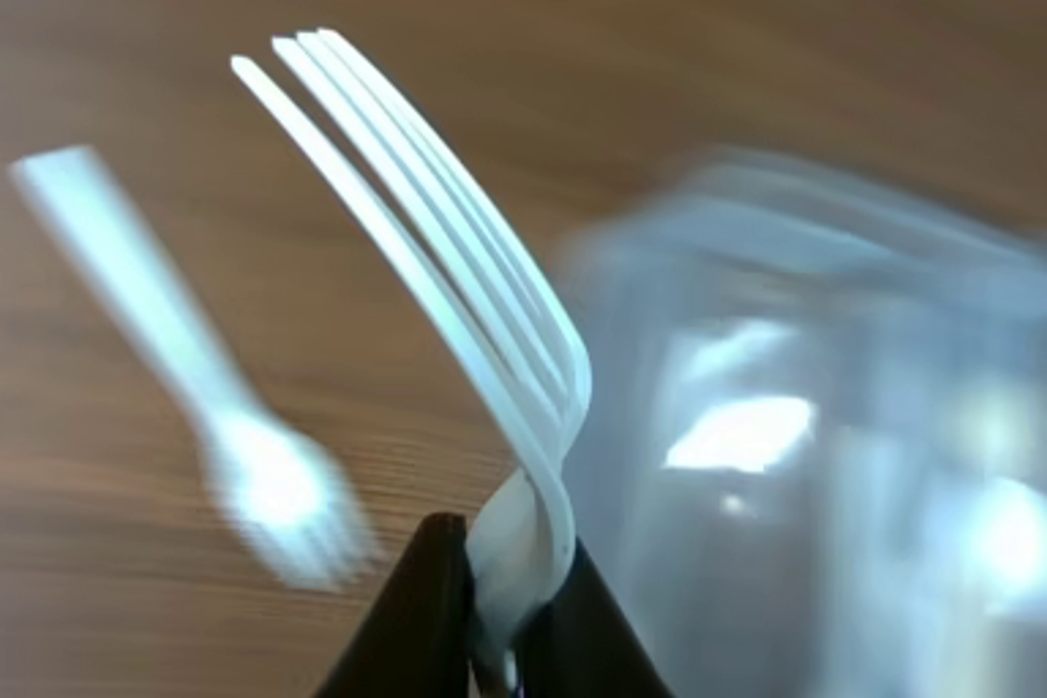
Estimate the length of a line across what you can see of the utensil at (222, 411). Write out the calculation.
Actual size ≈ 17.1 cm
Edge pixels: (31, 156), (348, 579)
Size in pixels = √((348 − 31)² + (579 − 156)²) = 529 px
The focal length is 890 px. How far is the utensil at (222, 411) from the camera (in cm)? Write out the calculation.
Distance from the camera = focal length × actual size / size in pixels = 890 × 17.1 / 529 = 28.8 cm
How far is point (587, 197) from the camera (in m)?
0.345
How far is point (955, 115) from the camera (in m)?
0.421
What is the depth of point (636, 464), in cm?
34.1
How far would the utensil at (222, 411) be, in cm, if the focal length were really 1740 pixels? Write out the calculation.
Distance from the camera = focal length × actual size / size in pixels = 1740 × 17.1 / 529 = 56.2 cm
